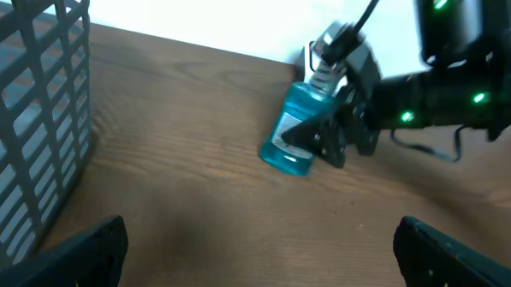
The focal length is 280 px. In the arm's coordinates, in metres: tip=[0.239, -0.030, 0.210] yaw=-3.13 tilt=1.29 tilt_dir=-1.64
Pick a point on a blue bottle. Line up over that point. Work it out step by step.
Blue bottle: at (283, 158)
Going straight down, the gripper lands: below the picture
Error right in the picture ≈ 0.093 m
Error up in the picture ≈ 0.223 m
Picture right, in the arm's axes = (cos(yaw), sin(yaw)) = (cos(-3.13), sin(-3.13)) = (-1.000, -0.012)
Picture up, in the arm's axes = (-sin(yaw), cos(yaw)) = (0.012, -1.000)
Move = error right * picture right + error up * picture up = 0.093 * (-1.000, -0.012) + 0.223 * (0.012, -1.000) = (-0.090, -0.224) m
New position = tip + move = (0.239, -0.030) + (-0.090, -0.224) = (0.149, -0.254) m
Length of the move = sqrt((-0.090)^2 + (-0.224)^2) = 0.241 m
Lined up before moving (within 0.02 m)? 0.241 >= 0.02, so no
